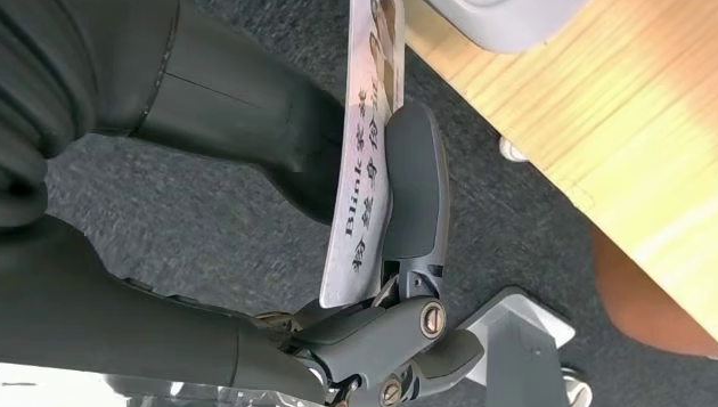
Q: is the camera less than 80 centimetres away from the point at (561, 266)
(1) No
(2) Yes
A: 1
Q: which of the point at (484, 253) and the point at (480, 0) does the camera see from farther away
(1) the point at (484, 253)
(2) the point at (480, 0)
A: 1
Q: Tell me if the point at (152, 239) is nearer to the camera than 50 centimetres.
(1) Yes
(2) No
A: 2
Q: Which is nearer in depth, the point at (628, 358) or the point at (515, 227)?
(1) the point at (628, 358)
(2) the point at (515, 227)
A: 2
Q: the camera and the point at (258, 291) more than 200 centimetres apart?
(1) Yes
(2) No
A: 2
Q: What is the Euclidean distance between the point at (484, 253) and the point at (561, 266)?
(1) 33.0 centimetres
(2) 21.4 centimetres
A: 2
